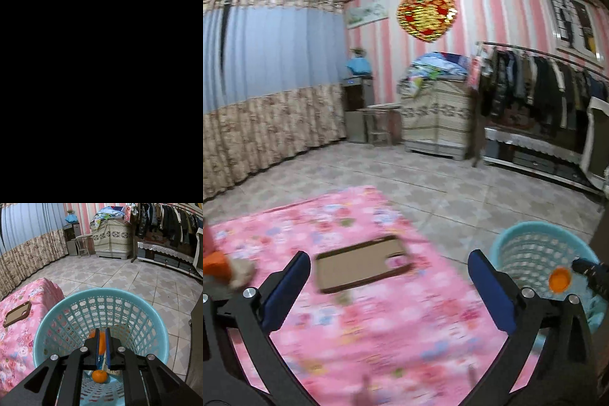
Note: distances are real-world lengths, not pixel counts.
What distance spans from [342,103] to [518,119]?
8.033ft

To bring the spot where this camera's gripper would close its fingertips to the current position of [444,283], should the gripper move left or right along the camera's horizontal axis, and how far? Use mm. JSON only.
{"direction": "right", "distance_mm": 67}

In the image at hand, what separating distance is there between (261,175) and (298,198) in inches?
40.14

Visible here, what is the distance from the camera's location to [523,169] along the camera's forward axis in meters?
1.723

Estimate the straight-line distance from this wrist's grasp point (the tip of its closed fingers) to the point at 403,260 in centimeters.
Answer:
16.4

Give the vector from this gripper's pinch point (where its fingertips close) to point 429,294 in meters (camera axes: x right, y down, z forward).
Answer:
(0.046, 0.089, 0.104)

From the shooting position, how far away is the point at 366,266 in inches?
10.71

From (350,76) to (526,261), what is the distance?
3.079 m

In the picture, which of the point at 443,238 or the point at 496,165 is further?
the point at 496,165

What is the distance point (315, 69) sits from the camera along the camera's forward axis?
2010mm

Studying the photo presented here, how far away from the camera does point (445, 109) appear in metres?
1.793

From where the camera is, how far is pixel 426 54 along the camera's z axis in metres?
1.686

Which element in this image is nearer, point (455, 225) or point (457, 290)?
point (457, 290)

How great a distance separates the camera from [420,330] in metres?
0.186

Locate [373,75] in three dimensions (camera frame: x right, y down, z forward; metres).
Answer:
(-0.443, -1.898, 2.386)

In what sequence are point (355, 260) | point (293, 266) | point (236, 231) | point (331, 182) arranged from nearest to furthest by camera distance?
point (293, 266) < point (355, 260) < point (236, 231) < point (331, 182)

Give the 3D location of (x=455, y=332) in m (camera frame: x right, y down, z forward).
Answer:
(0.061, 0.150, 0.182)

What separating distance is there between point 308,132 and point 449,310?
2.794 m

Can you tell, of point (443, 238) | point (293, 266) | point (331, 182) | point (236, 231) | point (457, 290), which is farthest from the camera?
point (331, 182)

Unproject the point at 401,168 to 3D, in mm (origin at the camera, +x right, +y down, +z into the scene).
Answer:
(-39, -336, 1847)

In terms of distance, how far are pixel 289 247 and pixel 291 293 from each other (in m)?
0.275

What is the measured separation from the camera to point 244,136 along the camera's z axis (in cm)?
155.4

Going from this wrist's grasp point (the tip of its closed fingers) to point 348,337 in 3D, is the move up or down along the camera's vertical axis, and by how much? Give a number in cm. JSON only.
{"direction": "down", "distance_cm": 12.0}

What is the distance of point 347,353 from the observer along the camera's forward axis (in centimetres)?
15.2

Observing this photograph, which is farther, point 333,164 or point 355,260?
point 333,164

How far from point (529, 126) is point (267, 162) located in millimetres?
3203

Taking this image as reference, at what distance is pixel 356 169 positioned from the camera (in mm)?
1832
